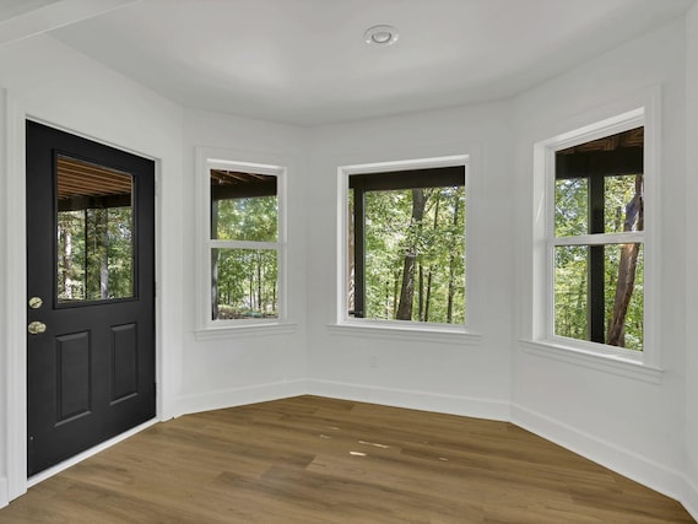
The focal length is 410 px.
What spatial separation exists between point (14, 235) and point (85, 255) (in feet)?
1.72

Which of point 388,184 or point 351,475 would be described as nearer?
point 351,475

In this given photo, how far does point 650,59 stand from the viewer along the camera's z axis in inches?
91.9

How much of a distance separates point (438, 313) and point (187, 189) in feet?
7.90

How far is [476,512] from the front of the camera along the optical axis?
2.06 metres

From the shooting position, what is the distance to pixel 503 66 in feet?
8.98

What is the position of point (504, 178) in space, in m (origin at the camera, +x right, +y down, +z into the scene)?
(1.24, -0.67, 3.27)

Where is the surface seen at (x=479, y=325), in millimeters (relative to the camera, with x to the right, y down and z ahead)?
(1064, 522, 3360)

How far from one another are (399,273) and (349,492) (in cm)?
199

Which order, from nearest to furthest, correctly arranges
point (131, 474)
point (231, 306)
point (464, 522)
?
point (464, 522), point (131, 474), point (231, 306)

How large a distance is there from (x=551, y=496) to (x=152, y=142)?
3465 millimetres

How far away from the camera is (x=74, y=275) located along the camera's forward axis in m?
2.55

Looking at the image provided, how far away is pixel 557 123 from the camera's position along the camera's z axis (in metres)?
2.87

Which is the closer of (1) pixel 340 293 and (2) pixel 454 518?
(2) pixel 454 518

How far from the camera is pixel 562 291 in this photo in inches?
119

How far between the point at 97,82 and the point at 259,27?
1203 millimetres

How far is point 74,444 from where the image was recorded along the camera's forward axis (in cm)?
251

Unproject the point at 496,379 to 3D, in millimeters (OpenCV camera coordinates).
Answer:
(1185, 949, 3308)

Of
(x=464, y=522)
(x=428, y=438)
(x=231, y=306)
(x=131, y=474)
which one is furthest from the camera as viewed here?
(x=231, y=306)

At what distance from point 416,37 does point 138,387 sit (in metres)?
3.05

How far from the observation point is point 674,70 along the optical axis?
7.35 feet

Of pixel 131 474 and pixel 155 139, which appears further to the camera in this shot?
pixel 155 139

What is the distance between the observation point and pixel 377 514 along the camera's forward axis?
2.02 meters
